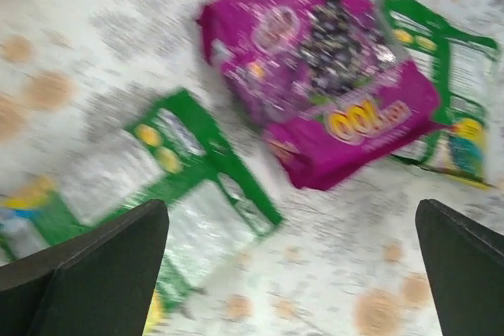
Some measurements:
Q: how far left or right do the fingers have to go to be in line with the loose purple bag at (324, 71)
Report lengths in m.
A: For the loose purple bag at (324, 71): 0.020 m to the right.
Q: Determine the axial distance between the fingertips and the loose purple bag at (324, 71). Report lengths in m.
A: The loose purple bag at (324, 71): 0.173 m.
